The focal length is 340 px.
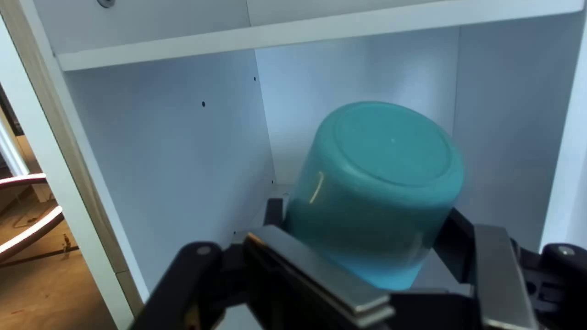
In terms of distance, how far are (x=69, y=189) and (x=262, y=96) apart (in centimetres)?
146.1

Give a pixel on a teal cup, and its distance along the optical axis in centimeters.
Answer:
(390, 146), 12.4 centimeters

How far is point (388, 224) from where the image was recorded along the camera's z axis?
11.6 cm

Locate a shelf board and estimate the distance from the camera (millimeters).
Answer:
[321, 34], 140 millimeters

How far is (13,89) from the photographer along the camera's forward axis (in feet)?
4.416

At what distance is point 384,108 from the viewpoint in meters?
0.137

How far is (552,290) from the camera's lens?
10.2 centimetres

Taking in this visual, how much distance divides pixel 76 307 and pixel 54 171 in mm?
2346

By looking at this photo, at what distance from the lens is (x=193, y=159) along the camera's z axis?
0.301 meters

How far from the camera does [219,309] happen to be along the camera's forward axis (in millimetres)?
110

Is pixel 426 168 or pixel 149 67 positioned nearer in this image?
pixel 426 168

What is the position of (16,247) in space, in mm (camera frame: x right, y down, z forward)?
(-2634, 760, 3183)

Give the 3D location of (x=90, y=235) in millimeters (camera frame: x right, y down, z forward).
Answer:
(-996, 333, 1637)

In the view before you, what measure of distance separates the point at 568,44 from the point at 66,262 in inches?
184.80

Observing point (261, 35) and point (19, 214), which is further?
point (19, 214)

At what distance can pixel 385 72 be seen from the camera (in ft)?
1.309

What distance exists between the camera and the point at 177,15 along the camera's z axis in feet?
0.926

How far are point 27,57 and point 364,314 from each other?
171.2 centimetres

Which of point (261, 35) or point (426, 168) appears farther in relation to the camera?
point (261, 35)
